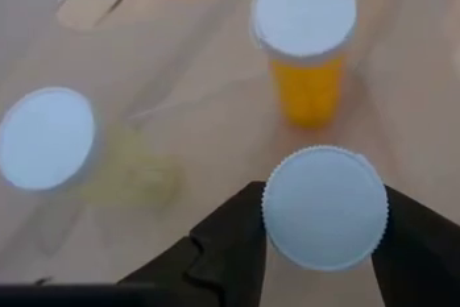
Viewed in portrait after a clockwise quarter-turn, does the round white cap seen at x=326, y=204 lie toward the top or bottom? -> bottom
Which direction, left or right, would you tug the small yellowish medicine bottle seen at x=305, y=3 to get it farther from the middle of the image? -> right
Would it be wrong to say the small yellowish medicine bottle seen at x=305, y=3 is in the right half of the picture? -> no
